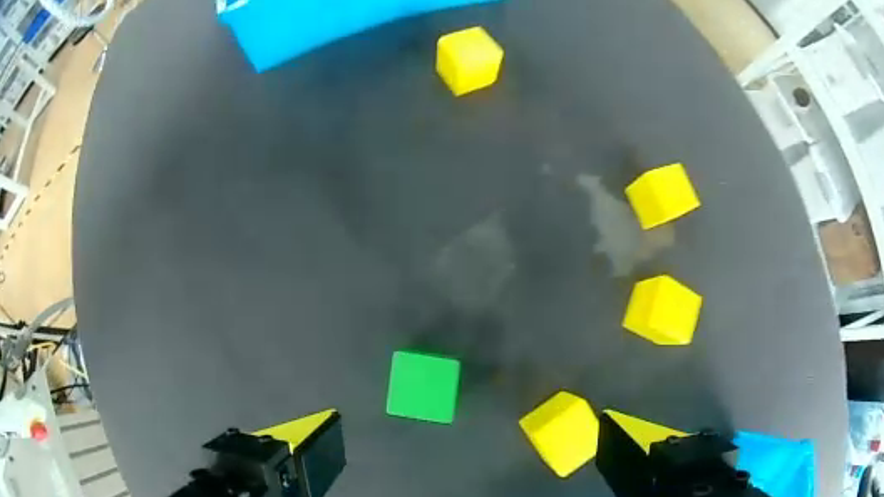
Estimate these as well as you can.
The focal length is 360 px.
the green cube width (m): 0.031
